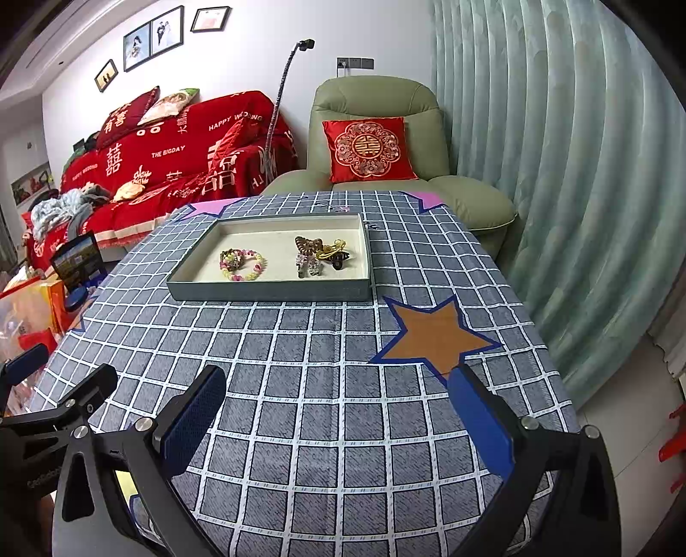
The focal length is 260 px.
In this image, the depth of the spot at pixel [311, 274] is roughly 38 centimetres.
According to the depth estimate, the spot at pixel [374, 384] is 25 centimetres from the camera.
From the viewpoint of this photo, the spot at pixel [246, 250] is 42 centimetres away.
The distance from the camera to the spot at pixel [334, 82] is 115 centimetres.
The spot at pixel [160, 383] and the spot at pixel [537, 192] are 107 centimetres apart.
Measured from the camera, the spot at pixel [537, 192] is 65 centimetres away.
